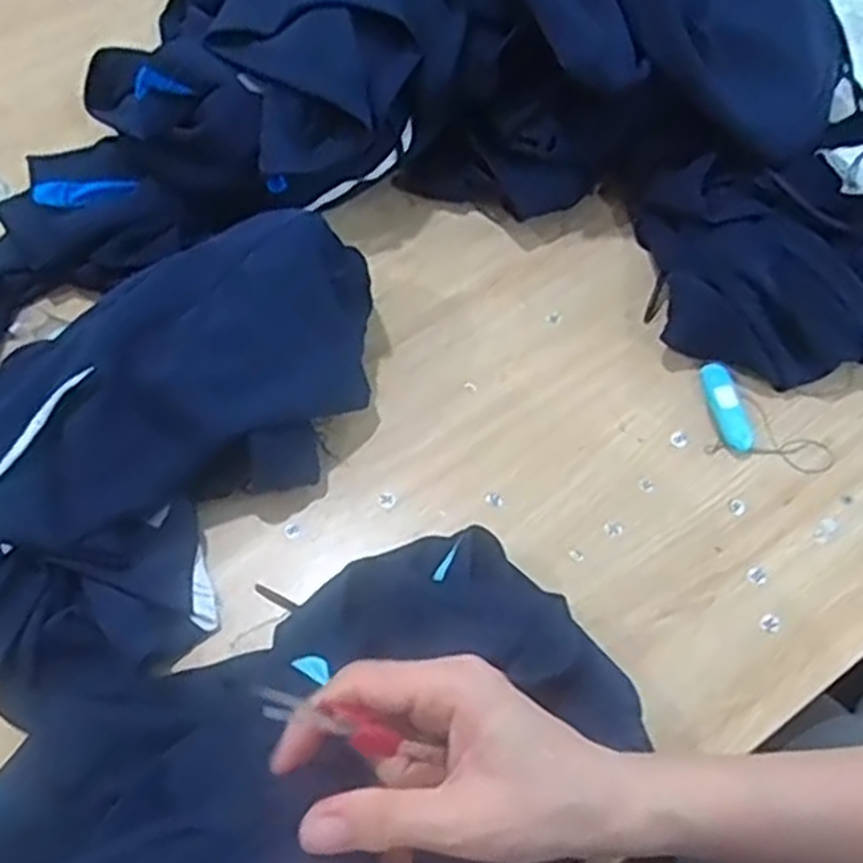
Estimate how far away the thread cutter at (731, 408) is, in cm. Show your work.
Edge pixels: (708, 363), (745, 455)
Real span across the line of sight ≈ 6.8 cm
Span in pixels = √((745 - 708)² + (455 - 363)²) = 99 px
Focal length ≈ 870 px
Distance from the camera = focal length × real span / span in pixels = 870 × 6.8 / 99 = 59.8 cm
